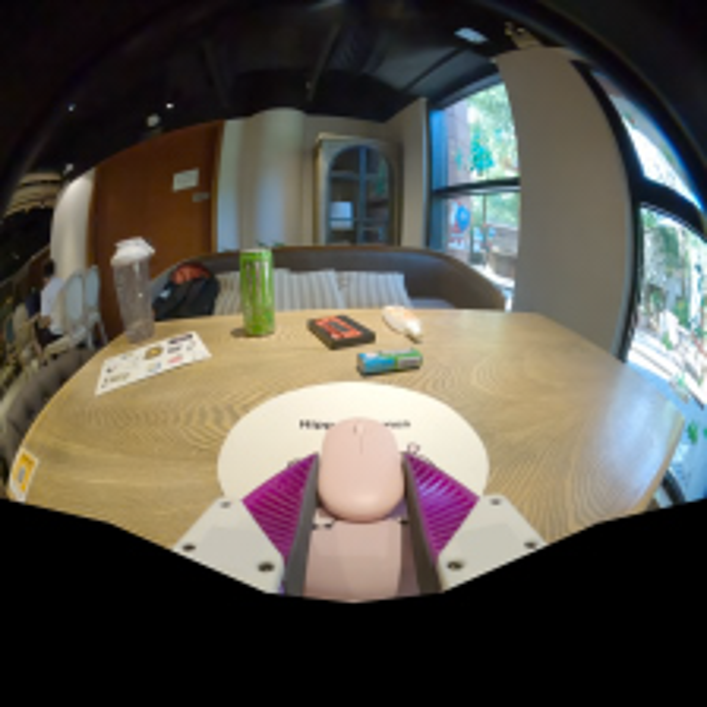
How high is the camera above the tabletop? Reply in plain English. The camera is at 17.5 centimeters.
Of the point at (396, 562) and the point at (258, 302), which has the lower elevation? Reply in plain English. It's the point at (396, 562).
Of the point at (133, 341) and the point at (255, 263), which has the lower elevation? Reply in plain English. It's the point at (133, 341).
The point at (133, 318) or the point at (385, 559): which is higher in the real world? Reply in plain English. It's the point at (133, 318).
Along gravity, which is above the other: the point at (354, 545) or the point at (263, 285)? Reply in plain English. The point at (263, 285) is higher.
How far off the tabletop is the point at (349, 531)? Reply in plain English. Its height is 1.9 centimeters.
